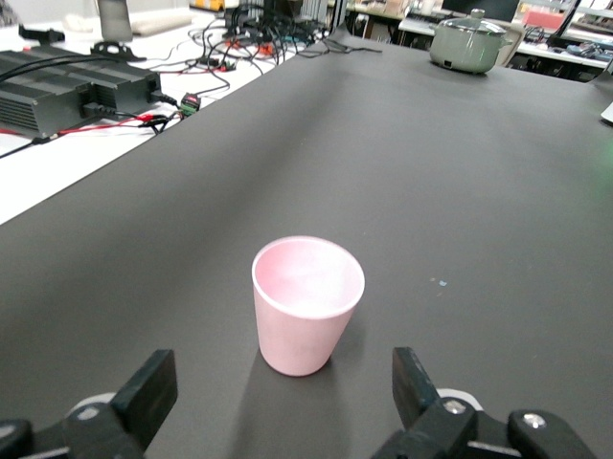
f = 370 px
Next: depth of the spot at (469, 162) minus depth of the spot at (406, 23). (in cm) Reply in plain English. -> -195.4cm.
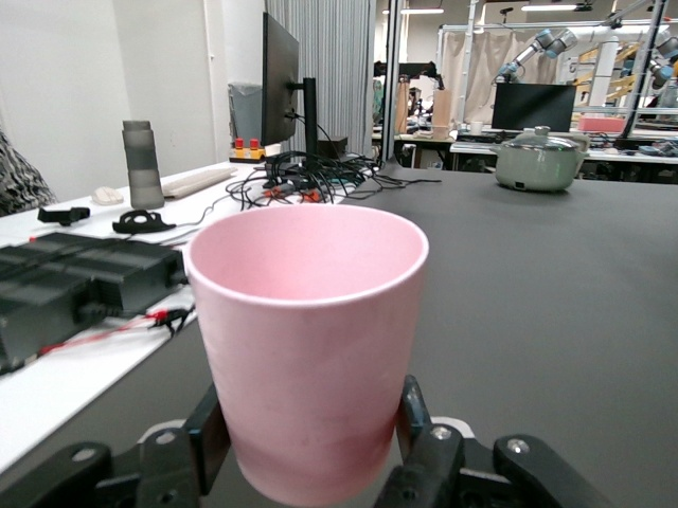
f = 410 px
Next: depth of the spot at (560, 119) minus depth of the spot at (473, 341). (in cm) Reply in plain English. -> 231.6cm.
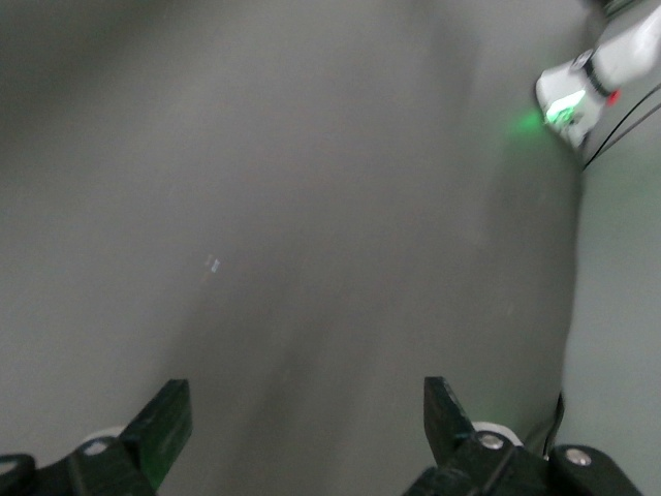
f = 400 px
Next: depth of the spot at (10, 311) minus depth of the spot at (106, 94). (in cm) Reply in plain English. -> -8.5cm.
